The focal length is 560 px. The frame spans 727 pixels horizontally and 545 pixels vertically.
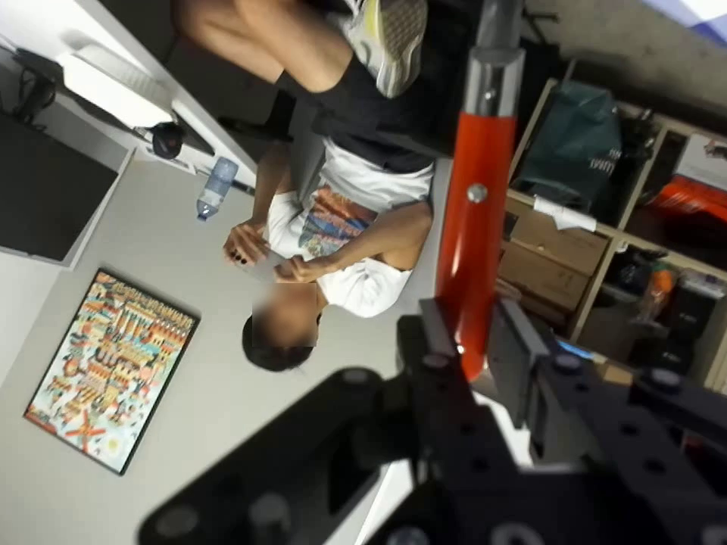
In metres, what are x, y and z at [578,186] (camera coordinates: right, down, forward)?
(0.653, -0.261, 1.686)

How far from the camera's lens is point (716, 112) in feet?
5.505

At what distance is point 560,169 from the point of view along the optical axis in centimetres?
170.1

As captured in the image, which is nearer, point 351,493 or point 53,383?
point 351,493

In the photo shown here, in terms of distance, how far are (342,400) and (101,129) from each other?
262.8 centimetres

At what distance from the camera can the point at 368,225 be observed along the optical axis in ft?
5.455

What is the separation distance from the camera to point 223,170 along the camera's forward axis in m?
1.801

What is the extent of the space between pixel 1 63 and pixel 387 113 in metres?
1.434

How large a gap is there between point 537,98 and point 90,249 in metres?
2.139

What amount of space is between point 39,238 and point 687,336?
7.591ft

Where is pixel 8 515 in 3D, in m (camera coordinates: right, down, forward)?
(-1.678, 1.153, 2.627)

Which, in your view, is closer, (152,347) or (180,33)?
(180,33)

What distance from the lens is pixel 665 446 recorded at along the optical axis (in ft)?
0.309

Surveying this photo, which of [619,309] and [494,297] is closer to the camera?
[494,297]

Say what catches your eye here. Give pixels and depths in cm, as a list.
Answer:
- rivet (476, 193): 14.8 cm

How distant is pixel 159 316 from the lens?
8.522ft

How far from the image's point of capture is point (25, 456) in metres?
2.646

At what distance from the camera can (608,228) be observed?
169.5 cm
